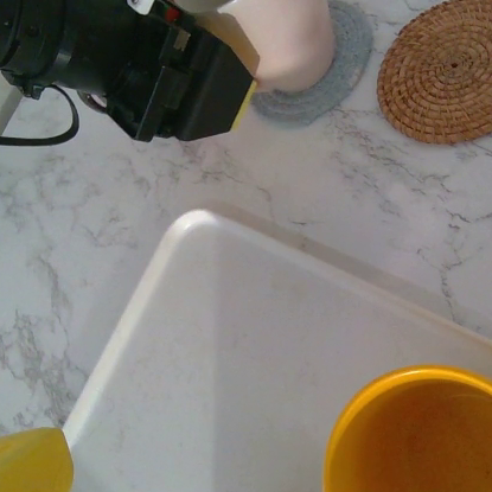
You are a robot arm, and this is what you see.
Is the yellow cup at pixel (434, 465) less or more of a hazard to an arm working on the left side of the view than to one on the right? -> less
In normalised coordinates running from -1 at the left edge to +1 at the right edge, is the grey felt coaster at pixel (343, 55)'s horizontal coordinate negative or positive? -> positive
Would cropping away the left half of this picture keep the yellow cup at pixel (434, 465) in view? -> yes
With x increasing rightward, is the step dx from the grey felt coaster at pixel (343, 55) to the image centre positive? -> no
